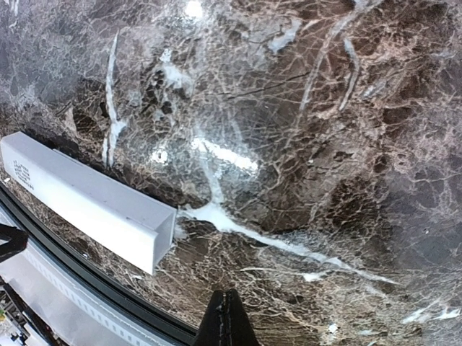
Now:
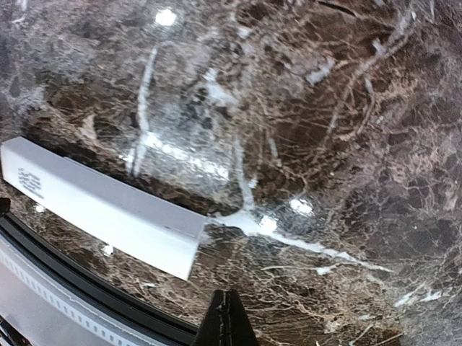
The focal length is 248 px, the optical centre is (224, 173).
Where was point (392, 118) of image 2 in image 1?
[386, 88]
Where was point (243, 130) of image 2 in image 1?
[203, 112]
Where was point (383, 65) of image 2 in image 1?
[367, 21]
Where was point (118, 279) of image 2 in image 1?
[111, 269]
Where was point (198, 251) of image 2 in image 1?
[175, 245]
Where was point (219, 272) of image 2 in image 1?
[198, 269]
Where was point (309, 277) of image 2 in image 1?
[295, 283]
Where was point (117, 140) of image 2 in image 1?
[92, 131]
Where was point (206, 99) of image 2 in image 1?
[163, 81]
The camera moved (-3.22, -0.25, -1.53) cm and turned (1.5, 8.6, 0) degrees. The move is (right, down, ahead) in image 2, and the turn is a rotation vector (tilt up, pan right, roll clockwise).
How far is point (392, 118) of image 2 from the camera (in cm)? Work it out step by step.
In image 1: (386, 88)
Lens distortion: too large to triangulate
Depth by eye: about 9.5 cm
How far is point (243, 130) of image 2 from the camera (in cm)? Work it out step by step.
In image 1: (203, 112)
Lens distortion: small
Without the rotation = (203, 112) rotated by (-1.5, -8.6, 0) degrees = (165, 117)
Disparity in x = 165 - 243 = -78 px
Pixels from centre = 165 - 224 = -59 px
Depth = (focal length * move right - pixels from centre * move ahead) / disparity = (248 * (-3.22) - (-59) * (-1.53)) / (-78) = (-798.56 - 90.27) / (-78) = -888.83 / (-78) = 11.4 cm
